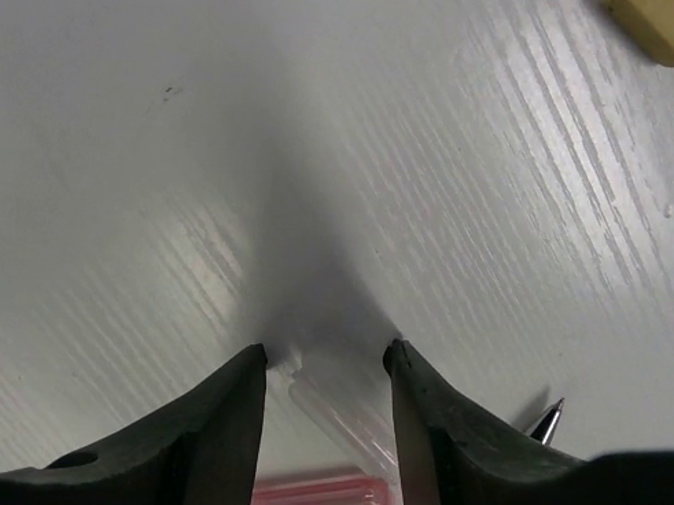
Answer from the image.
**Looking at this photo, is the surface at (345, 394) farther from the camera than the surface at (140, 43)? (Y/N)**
Y

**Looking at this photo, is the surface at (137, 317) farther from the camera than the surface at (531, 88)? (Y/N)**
Y

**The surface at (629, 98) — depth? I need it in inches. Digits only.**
4.8

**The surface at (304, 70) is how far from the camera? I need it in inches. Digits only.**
4.8

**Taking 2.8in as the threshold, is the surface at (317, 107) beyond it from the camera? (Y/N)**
Y

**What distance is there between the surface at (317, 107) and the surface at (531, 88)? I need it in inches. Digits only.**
1.9

